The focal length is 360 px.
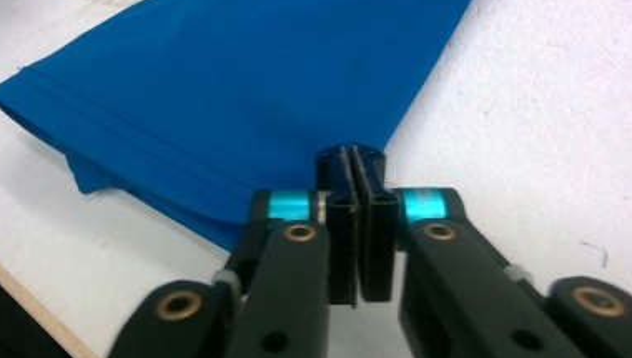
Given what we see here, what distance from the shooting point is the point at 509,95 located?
13.6 centimetres

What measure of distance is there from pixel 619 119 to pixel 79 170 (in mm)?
206

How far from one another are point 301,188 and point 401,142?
4.2 centimetres

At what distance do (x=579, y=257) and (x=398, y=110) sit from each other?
0.237ft

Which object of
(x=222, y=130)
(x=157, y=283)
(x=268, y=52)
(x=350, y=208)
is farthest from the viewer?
(x=268, y=52)

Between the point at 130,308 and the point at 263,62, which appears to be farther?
the point at 263,62

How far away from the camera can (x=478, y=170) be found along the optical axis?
12.3 centimetres

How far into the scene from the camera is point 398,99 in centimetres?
13.7

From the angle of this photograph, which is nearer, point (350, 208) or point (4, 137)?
point (350, 208)

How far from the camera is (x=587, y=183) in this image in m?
0.114

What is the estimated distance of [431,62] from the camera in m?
0.149

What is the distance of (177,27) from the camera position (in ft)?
0.603

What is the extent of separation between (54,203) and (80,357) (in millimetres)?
68

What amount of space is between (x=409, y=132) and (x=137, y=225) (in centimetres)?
11.0

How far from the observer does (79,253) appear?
5.40 inches

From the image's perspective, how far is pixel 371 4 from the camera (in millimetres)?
170

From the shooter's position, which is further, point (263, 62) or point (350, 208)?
point (263, 62)

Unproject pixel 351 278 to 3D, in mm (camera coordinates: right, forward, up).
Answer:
(8, 85, -23)

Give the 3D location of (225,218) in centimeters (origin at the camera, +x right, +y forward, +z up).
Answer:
(-2.9, 11.5, -1.3)

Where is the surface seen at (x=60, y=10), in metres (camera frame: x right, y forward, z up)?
(-0.169, 0.234, 0.111)

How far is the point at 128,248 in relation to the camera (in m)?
0.134

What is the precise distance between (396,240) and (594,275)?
62 mm

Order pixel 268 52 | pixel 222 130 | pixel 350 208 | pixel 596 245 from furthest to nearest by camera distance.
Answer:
1. pixel 268 52
2. pixel 222 130
3. pixel 596 245
4. pixel 350 208
